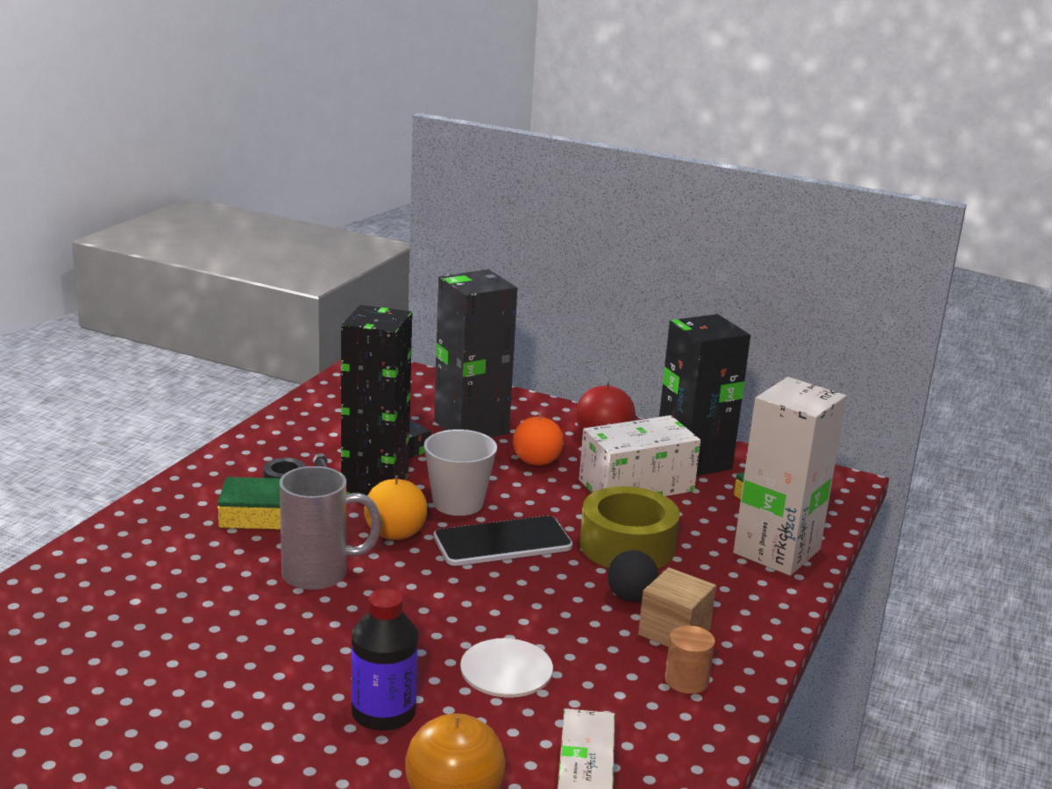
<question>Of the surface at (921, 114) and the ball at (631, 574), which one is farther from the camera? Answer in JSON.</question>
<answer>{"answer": "surface at (921, 114)"}</answer>
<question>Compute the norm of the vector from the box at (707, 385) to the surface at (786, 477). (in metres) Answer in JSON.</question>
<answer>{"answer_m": 0.22}</answer>
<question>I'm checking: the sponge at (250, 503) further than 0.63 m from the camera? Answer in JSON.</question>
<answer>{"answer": true}</answer>
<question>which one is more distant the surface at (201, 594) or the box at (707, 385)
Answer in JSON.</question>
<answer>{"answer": "box at (707, 385)"}</answer>
